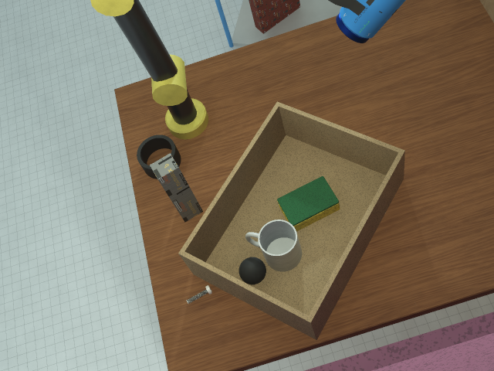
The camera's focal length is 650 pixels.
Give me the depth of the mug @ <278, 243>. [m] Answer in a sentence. Looking through the camera, the mug @ <278, 243> is about 1.39 m away.
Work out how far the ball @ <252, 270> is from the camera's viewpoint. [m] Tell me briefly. The ball @ <252, 270> sits 1.31 m from the camera.
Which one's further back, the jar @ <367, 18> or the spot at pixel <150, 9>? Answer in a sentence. Comparing the jar @ <367, 18> with the spot at pixel <150, 9>, the object at greater depth is the spot at pixel <150, 9>.
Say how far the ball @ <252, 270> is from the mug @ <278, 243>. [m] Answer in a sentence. The actual distance between the ball @ <252, 270> and the mug @ <278, 243> is close to 0.10 m.
